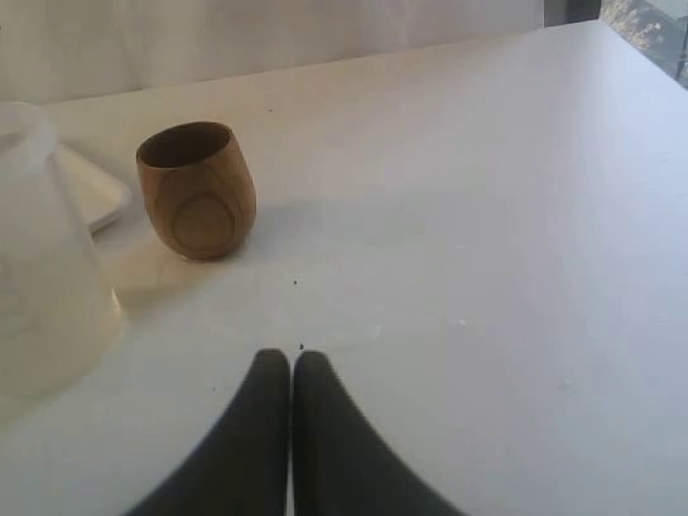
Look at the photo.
> Can I get the width of the wooden cup in mm? Answer in JSON.
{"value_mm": 76}
